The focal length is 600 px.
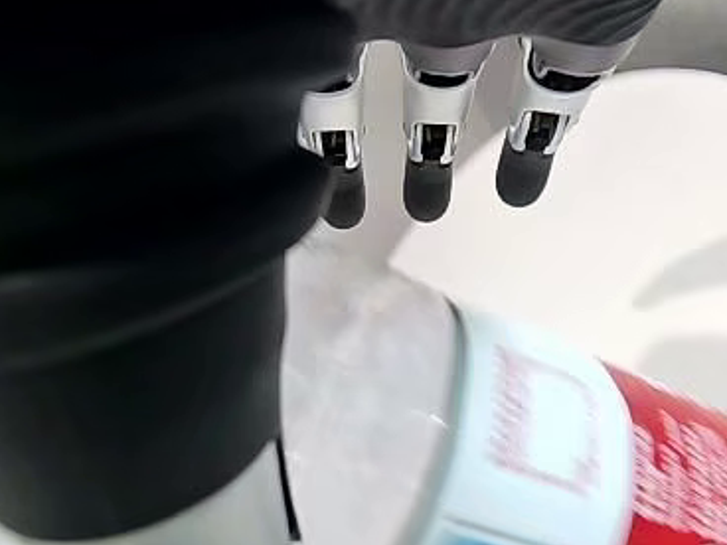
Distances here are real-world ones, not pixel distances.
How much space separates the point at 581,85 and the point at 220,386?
86mm

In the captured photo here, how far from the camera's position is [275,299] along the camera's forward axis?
0.215 feet

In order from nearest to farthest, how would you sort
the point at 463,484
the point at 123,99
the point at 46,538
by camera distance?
the point at 123,99 < the point at 46,538 < the point at 463,484

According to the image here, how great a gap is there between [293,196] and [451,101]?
8.1cm

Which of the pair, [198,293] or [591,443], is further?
[591,443]

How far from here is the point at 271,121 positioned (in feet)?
0.176

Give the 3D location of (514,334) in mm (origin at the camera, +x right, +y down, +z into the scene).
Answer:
(29, 12, 114)

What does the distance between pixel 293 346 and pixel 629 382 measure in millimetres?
67

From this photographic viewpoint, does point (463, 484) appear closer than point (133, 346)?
No

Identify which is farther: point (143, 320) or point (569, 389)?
point (569, 389)

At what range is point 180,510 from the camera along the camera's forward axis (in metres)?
0.068

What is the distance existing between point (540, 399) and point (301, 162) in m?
0.068

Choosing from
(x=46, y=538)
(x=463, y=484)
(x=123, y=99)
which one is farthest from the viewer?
(x=463, y=484)

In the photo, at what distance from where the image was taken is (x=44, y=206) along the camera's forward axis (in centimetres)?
4.8

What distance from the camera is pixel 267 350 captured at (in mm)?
67

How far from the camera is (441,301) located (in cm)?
11.4

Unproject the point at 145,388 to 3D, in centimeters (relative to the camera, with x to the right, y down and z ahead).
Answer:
(-2.1, 1.1, 5.9)

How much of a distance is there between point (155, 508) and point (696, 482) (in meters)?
0.094

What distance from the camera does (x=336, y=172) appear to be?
0.453ft

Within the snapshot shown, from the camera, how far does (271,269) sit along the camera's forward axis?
6.3cm

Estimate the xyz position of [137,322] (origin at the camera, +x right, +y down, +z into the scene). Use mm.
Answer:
(-20, 4, 54)

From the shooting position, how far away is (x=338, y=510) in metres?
0.099

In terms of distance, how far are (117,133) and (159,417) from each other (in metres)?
0.029
